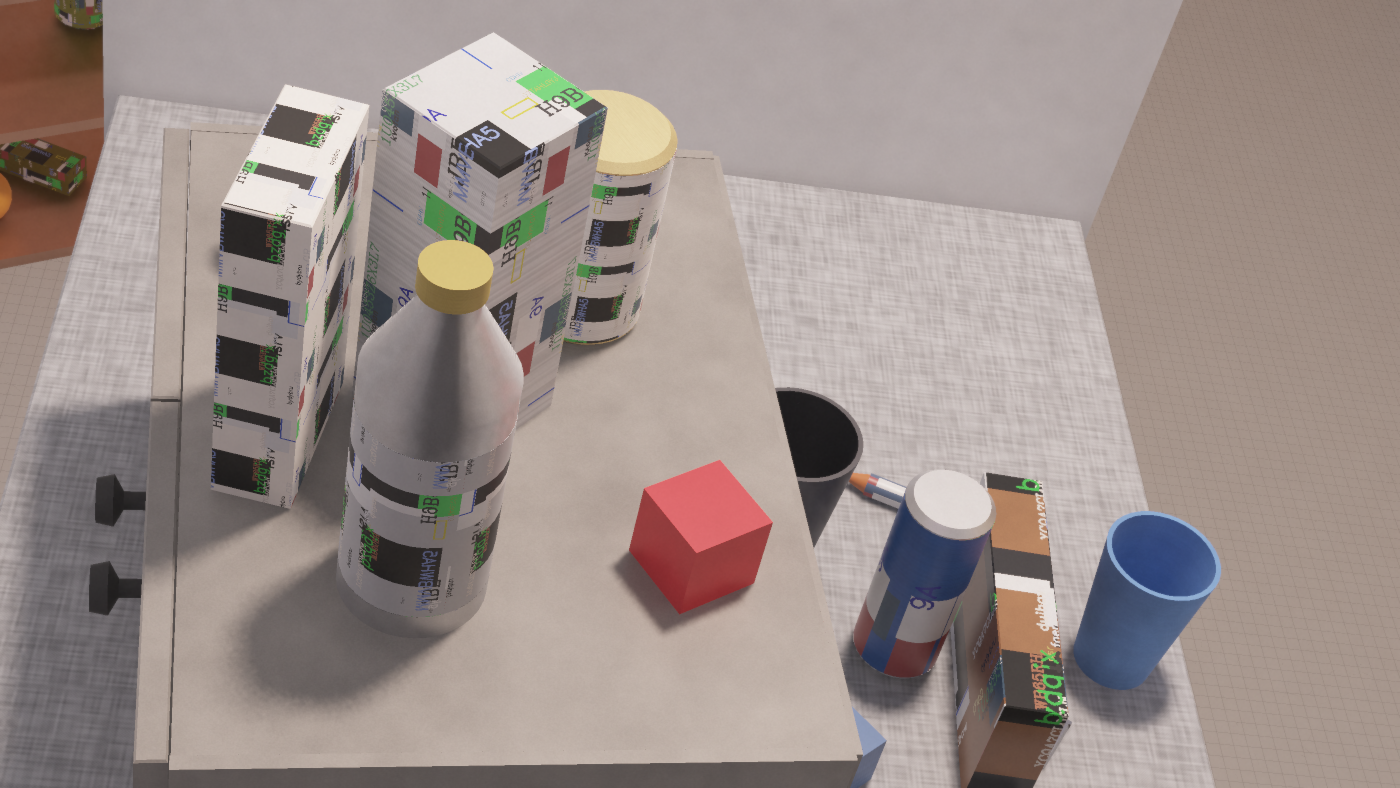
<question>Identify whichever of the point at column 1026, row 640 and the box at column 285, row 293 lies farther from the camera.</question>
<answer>The point at column 1026, row 640.</answer>
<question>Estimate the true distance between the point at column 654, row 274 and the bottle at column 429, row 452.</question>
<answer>0.317 m.</answer>
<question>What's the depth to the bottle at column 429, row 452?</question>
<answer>0.865 m.</answer>
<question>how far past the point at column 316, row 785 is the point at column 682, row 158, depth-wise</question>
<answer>0.337 m.</answer>
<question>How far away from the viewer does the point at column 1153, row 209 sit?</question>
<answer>3.097 m.</answer>
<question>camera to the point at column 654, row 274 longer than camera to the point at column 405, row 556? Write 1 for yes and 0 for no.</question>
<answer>1</answer>
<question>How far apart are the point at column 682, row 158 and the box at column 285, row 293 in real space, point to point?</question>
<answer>0.389 m.</answer>
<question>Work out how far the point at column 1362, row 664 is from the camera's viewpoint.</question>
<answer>2.518 m.</answer>
